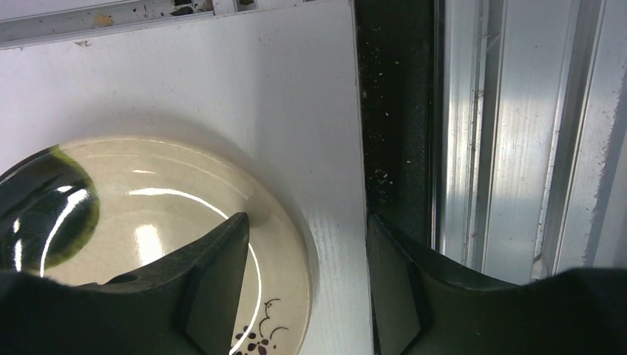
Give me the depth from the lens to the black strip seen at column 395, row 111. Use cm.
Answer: Depth: 13.9 cm.
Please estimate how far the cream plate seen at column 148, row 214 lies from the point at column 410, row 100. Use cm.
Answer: approx 13.0 cm
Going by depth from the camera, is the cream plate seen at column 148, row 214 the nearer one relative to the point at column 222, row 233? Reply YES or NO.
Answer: NO.
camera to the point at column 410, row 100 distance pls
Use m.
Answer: Close to 0.136 m.
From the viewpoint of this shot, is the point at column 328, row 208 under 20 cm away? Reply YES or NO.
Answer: YES.
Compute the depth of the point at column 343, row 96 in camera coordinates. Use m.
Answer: The depth is 0.126 m.
